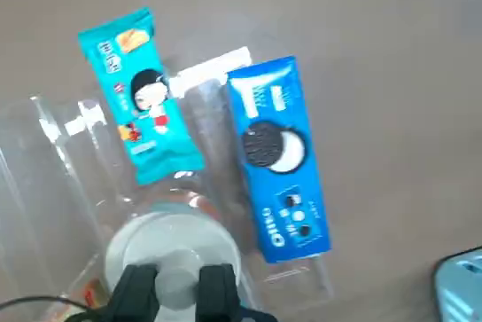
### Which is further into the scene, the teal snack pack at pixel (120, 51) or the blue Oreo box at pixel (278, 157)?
blue Oreo box

